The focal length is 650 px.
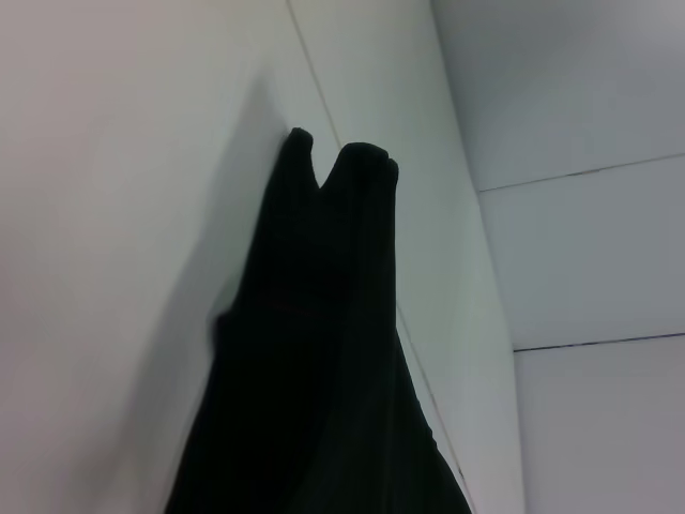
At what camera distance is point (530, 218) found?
3.646ft

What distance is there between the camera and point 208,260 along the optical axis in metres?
0.234

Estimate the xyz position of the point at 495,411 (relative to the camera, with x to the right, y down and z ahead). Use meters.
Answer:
(0.222, 0.209, 0.911)

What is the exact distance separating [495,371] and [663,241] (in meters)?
0.384

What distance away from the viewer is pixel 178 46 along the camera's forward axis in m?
0.237

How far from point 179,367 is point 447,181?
65.8 cm

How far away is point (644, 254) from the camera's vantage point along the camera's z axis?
112.2cm

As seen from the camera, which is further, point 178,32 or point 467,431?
point 467,431

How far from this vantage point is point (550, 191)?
1069 mm

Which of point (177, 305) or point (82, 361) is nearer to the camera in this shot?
point (82, 361)

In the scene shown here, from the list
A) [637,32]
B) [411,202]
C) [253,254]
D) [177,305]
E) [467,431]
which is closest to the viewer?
[177,305]

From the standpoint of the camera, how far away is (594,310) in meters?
1.226

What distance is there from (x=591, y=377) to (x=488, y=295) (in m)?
0.339

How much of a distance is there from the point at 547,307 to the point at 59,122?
1175 mm

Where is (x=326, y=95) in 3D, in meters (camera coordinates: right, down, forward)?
(-0.005, -0.101, 0.397)

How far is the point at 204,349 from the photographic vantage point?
0.223 m

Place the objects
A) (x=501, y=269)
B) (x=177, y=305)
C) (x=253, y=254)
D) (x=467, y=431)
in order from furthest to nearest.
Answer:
(x=501, y=269), (x=467, y=431), (x=253, y=254), (x=177, y=305)

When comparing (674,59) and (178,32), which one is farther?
(674,59)

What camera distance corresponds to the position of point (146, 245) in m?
0.200

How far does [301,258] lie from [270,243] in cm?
1.6

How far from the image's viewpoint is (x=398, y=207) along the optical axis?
0.539 m

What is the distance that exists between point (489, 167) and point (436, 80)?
250 millimetres

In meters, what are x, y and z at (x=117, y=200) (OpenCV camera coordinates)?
(-0.063, -0.018, 0.190)
